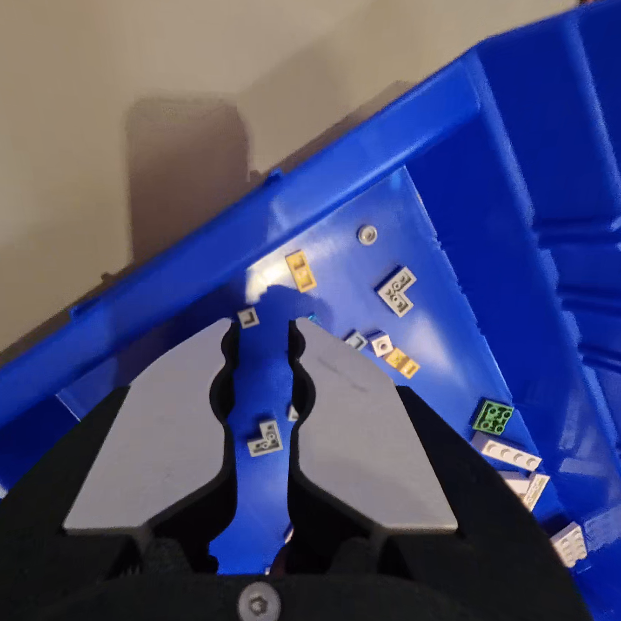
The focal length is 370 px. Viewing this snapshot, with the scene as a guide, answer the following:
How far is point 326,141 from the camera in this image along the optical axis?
161 millimetres

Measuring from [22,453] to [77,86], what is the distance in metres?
0.140

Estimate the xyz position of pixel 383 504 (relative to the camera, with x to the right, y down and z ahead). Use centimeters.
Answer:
(1.3, 3.5, 6.6)

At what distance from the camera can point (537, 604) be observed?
2.11 inches

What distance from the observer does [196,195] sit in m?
0.155

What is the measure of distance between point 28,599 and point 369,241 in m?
0.153

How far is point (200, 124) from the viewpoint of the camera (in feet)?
0.493

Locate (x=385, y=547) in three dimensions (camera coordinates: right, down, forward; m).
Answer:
(0.012, 0.040, 0.061)

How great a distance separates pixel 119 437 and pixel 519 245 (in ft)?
0.438

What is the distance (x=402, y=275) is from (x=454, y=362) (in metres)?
0.053

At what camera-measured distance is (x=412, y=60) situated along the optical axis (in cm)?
16.2

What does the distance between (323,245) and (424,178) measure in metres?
0.045

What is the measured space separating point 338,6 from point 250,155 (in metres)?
0.060

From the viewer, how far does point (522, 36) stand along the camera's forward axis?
0.335ft

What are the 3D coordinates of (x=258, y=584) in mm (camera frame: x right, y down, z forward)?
(-7, 38, 48)

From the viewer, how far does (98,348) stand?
110 mm

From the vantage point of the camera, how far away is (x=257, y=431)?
0.177m

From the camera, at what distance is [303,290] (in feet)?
0.540
